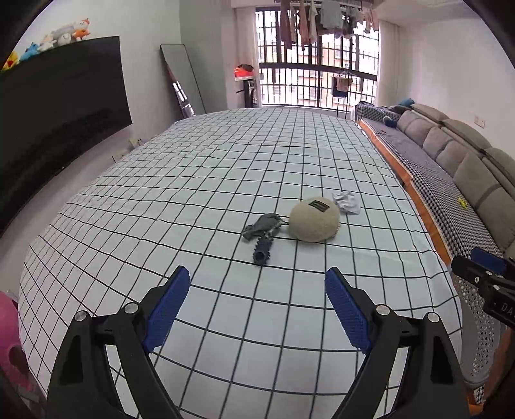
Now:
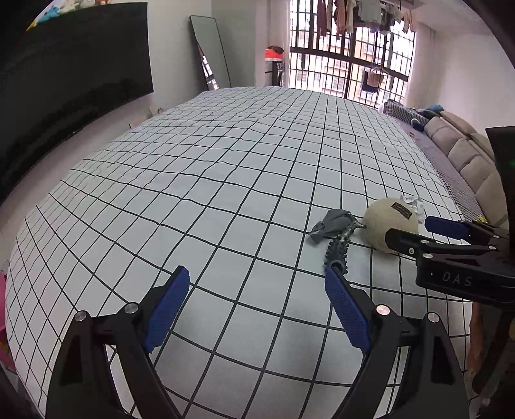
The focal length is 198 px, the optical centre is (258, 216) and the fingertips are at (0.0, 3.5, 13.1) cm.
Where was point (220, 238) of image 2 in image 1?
[181, 244]
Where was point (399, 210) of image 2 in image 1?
[316, 206]
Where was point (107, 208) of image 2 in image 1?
[101, 232]
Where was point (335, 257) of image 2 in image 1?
[258, 248]
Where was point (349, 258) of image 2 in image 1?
[275, 249]
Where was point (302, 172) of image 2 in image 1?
[246, 188]
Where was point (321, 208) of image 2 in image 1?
[257, 214]
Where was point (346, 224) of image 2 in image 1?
[272, 223]
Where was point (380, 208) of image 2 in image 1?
[300, 207]
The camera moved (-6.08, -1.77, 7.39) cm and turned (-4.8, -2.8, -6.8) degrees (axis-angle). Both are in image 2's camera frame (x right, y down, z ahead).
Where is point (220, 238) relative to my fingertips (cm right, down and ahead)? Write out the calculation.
Match in image 1: (181, 244)
Lens distortion: too large to triangulate
Depth ≈ 19.7 cm
Right of the camera = (x − centre x) × depth ÷ focal length = (220 − 258) × 19.7 ÷ 198 = -3.8 cm
Down from the camera = (y − centre y) × depth ÷ focal length = (238 − 216) × 19.7 ÷ 198 = 2.2 cm
From the fingertips = (right, down, depth) − fingertips = (-3.8, 2.2, 19.7) − (0.0, 3.5, 13.1) = (-3.8, -1.3, 6.6) cm
Between the fingers? no
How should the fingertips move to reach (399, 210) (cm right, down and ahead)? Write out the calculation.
Match in image 1: (316, 206)
Lens distortion: too large to triangulate
Depth ≈ 17.1 cm
Right of the camera ≈ 15.1 cm
Down from the camera ≈ -0.6 cm
From the fingertips = (right, down, depth) − fingertips = (15.1, -0.6, 17.1) − (0.0, 3.5, 13.1) = (15.1, -4.1, 4.0) cm
Between the fingers? no
